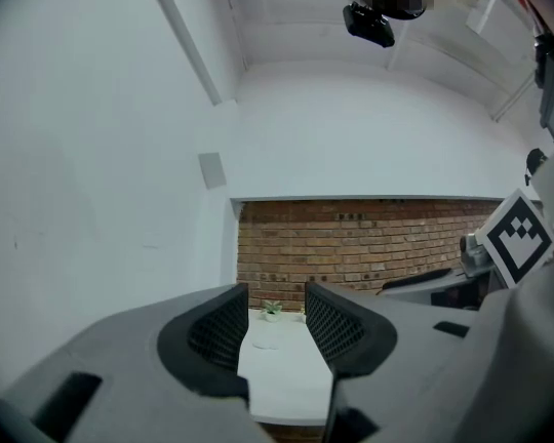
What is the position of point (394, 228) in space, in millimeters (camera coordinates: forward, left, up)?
(951, -844, -62)

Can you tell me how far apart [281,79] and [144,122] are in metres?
1.390

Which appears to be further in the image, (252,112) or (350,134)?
(252,112)

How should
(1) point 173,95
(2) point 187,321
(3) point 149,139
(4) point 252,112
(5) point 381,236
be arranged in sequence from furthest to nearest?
(4) point 252,112
(5) point 381,236
(1) point 173,95
(3) point 149,139
(2) point 187,321

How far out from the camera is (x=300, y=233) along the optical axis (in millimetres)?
1032

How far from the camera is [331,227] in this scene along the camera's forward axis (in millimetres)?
1014

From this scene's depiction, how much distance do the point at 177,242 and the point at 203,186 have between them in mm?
400

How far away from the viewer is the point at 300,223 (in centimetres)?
104.5

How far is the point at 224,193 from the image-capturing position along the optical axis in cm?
93.2

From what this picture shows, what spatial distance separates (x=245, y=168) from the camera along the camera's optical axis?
0.991 meters

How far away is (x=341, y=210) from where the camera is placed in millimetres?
1025

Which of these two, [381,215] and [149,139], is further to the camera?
[381,215]

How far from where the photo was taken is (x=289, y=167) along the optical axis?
96.3cm

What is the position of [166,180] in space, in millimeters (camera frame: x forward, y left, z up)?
(593, 504, 177)

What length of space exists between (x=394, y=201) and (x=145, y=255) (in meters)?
1.505

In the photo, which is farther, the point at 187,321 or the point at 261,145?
the point at 261,145

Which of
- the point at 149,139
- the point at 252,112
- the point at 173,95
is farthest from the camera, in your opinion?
the point at 252,112

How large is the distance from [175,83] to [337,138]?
1.066 metres

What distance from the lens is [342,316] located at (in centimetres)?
7.4

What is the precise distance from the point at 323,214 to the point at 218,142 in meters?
0.843

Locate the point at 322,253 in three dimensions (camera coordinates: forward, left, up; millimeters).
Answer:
(988, -301, -217)

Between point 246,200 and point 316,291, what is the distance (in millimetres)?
965

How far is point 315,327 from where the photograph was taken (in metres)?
0.101
